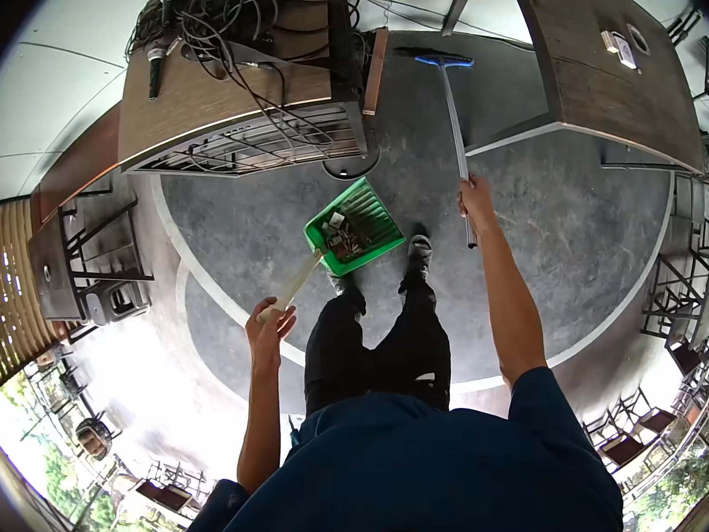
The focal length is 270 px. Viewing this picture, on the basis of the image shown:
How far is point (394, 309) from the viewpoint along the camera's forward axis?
144.3cm

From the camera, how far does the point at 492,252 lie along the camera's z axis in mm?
394

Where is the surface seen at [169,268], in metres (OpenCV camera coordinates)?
(-1.386, 0.014, 1.705)

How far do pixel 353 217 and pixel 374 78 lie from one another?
0.669 meters

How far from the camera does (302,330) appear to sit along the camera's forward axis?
1.474 meters

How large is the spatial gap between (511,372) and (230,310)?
144.4 centimetres

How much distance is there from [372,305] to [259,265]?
604 millimetres

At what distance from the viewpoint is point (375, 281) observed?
1.324 meters

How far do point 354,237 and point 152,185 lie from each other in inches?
53.38

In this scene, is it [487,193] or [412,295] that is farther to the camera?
[412,295]

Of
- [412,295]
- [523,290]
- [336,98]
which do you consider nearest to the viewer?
[523,290]

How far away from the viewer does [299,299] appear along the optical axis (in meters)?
1.416

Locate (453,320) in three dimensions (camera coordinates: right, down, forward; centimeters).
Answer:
(52.1, 28.9, 136.7)

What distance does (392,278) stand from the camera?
1.349m

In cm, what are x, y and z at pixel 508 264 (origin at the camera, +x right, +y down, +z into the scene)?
(23.7, -0.3, 37.3)

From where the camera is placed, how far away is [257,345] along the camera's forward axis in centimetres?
41.9

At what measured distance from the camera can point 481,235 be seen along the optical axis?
41.9cm

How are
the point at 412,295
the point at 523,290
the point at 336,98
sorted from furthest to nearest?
the point at 412,295
the point at 336,98
the point at 523,290

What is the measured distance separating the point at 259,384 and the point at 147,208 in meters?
2.217

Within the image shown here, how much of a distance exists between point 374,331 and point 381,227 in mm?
580

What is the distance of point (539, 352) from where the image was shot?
0.299 metres

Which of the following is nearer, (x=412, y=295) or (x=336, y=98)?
(x=336, y=98)
